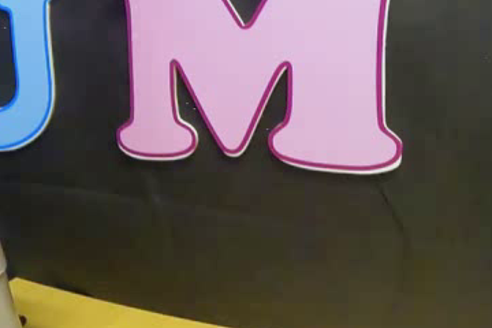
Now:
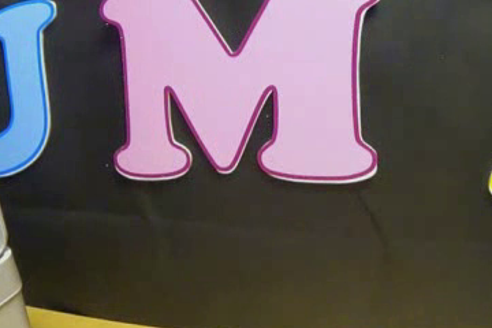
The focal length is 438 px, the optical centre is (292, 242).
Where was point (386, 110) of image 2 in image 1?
[413, 94]
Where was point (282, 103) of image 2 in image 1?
[297, 81]
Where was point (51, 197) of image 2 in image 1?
[53, 174]
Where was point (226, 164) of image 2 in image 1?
[234, 146]
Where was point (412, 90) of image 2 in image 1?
[445, 73]
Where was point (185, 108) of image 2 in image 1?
[192, 84]
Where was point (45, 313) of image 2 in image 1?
[52, 292]
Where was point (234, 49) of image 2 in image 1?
[246, 21]
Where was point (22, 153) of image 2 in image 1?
[25, 128]
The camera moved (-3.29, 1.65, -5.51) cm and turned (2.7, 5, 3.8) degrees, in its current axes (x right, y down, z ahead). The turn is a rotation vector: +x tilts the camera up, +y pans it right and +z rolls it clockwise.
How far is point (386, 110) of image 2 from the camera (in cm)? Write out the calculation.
In image 1: (413, 94)
Lens distortion: too large to triangulate
Depth by eye ≈ 49.4 cm
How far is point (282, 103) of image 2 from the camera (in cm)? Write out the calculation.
In image 1: (297, 81)
Lens distortion: too large to triangulate
Depth by eye ≈ 50.2 cm
